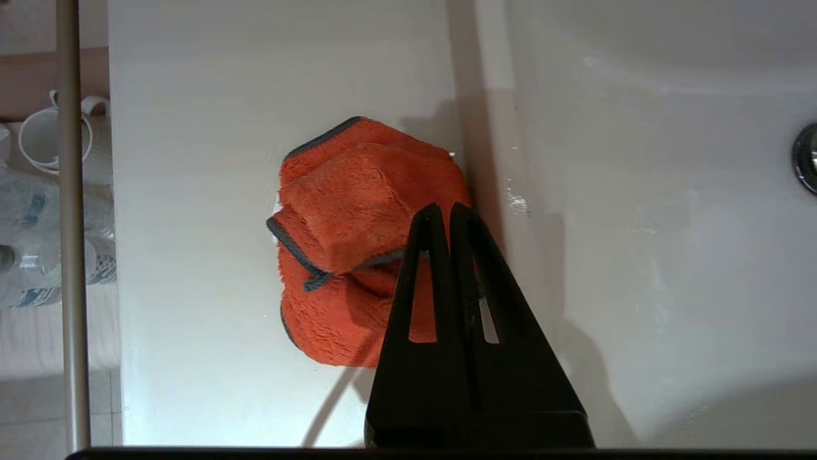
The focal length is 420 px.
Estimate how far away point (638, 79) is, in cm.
30.4
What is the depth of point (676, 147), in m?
0.306
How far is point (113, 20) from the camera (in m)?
0.257
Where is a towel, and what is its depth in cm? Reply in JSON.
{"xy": [364, 174], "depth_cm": 18.9}
